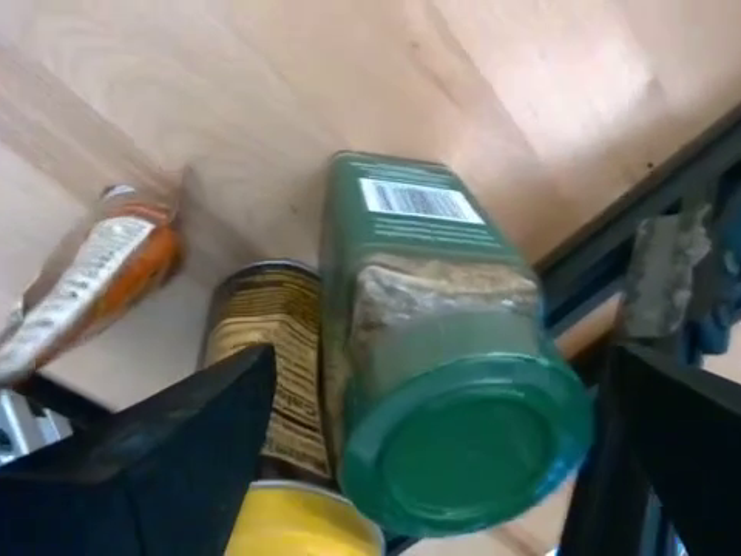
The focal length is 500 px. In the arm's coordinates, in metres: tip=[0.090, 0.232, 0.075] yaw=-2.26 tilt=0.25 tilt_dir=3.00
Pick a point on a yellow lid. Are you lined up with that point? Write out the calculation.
Yellow lid: at (298, 519)
Spot straight below the gripper: (449, 364)
Gap right in the image ≈ -0.033 m
Gap up in the image ≈ -0.014 m
Image right, in the arm's axes = (cos(yaw), sin(yaw)) = (cos(-2.26), sin(-2.26)) = (-0.636, -0.772)
Image up, in the arm's axes = (-sin(yaw), cos(yaw)) = (0.772, -0.636)
Move = gap right * image right + gap up * image up = -0.033 * (-0.636, -0.772) + (-0.014) * (0.772, -0.636) = (0.010, 0.034) m
New position = tip + move = (0.090, 0.232) + (0.010, 0.034) = (0.100, 0.266) m
Length of the move = sqrt(0.010^2 + 0.034^2) = 0.035 m
Lined up (within 0.02 m)? 0.035 >= 0.02, so no
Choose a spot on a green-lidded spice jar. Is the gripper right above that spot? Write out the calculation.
Green-lidded spice jar: at (459, 402)
Spot straight below the gripper: (449, 364)
Gap right in the image ≈ -0.004 m
Gap up in the image ≈ 0.015 m (measured in the arm's xy plane; from this camera angle, the point appears below the landing spot)
Image right, in the arm's axes = (cos(yaw), sin(yaw)) = (cos(-2.26), sin(-2.26)) = (-0.636, -0.772)
Image up, in the arm's axes = (-sin(yaw), cos(yaw)) = (0.772, -0.636)
Move = gap right * image right + gap up * image up = -0.004 * (-0.636, -0.772) + 0.015 * (0.772, -0.636) = (0.014, -0.006) m
New position = tip + move = (0.090, 0.232) + (0.014, -0.006) = (0.104, 0.226) m
Length of the move = sqrt(0.014^2 + (-0.006)^2) = 0.015 m
Lined up (within 0.02 m)? 0.015 < 0.02, so yes
